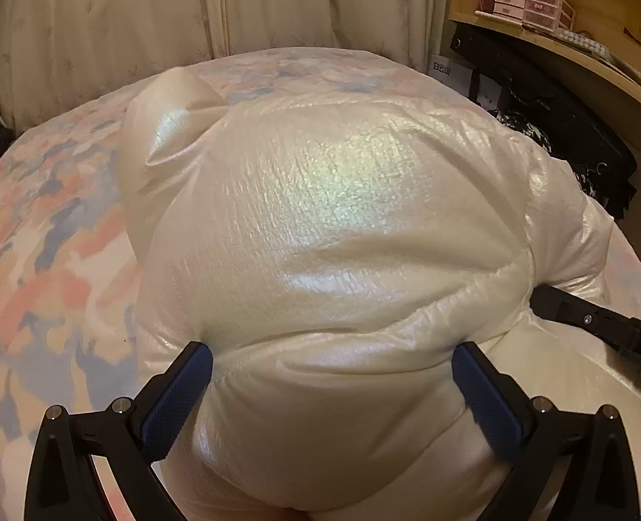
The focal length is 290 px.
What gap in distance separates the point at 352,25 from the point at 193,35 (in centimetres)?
79.2

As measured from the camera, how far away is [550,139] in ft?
2.31

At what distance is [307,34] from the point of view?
1.17m

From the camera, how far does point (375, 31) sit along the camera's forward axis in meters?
1.07

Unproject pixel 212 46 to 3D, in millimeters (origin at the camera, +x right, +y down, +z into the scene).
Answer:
(-556, -1068, 1063)

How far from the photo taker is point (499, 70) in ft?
2.60

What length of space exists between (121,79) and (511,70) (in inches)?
70.45

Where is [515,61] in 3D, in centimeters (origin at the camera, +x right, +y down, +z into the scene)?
(74.3, -77.9, 71.1)

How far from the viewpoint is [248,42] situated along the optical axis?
111.4 centimetres

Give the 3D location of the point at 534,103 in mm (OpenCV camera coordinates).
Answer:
(778, -583, 714)

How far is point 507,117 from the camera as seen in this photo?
839 mm

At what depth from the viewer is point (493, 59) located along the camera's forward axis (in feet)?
2.60

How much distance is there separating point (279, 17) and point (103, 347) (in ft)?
5.10

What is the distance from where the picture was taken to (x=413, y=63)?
4.044 feet

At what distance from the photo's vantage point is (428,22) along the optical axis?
39.39 inches

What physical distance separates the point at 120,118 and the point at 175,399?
1005 mm

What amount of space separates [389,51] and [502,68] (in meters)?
0.62
